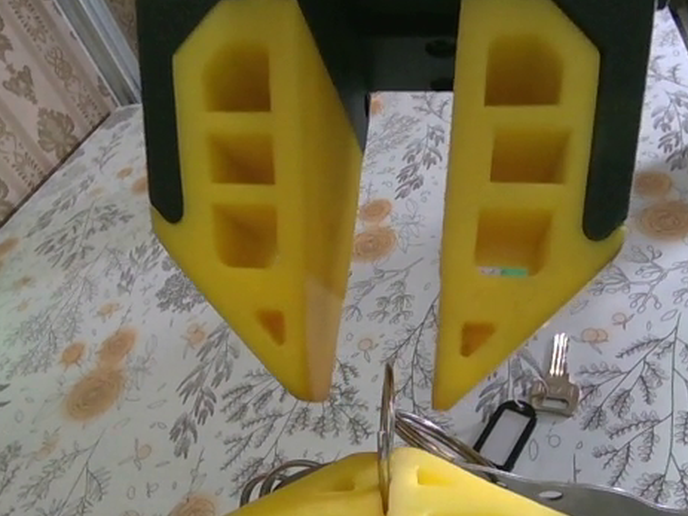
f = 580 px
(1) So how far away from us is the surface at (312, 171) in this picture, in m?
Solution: 0.095 m
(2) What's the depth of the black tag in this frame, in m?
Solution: 0.287 m
